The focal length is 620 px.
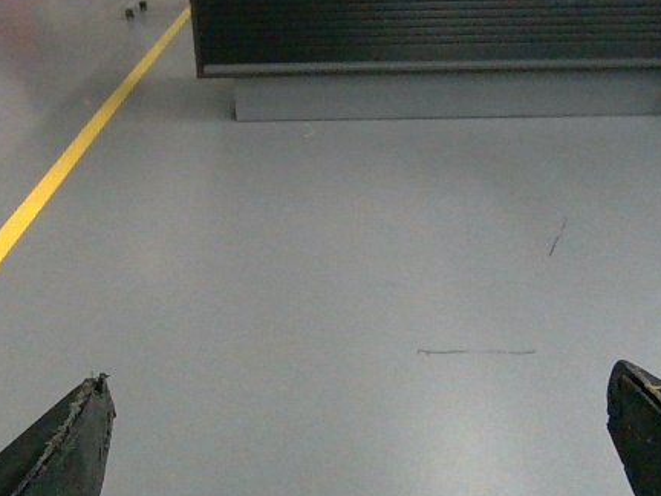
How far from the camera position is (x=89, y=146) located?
1675 millimetres

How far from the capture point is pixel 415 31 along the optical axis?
1.566m

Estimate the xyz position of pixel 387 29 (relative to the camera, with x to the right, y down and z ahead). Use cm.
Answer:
(14.3, -55.3, 156.1)

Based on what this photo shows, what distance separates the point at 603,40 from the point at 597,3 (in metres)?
0.096

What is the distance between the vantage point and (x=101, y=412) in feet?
0.312

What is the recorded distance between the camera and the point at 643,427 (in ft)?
0.300

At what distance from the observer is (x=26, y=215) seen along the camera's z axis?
1346mm

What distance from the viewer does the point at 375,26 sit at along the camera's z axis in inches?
61.34

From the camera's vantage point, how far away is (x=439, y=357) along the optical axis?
0.950m

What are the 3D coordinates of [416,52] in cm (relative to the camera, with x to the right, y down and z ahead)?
(22.0, -50.4, 159.4)

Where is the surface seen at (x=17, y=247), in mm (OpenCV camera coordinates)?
(-641, -2, 1230)

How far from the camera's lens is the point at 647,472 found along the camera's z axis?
0.299 feet

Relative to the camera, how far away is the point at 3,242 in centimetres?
125.0
